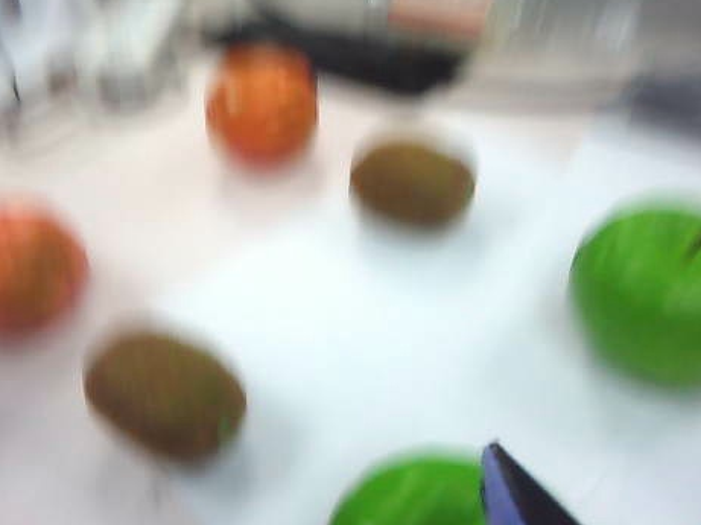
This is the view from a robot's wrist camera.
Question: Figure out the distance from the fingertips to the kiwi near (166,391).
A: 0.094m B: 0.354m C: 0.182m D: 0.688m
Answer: C

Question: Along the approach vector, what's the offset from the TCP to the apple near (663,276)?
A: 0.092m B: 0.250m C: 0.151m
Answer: C

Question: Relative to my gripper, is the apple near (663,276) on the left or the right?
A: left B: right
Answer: B

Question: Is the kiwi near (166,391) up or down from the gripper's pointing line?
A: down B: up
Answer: A

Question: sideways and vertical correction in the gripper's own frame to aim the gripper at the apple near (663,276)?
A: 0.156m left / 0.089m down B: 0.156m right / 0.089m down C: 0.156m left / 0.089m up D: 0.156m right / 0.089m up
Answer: B

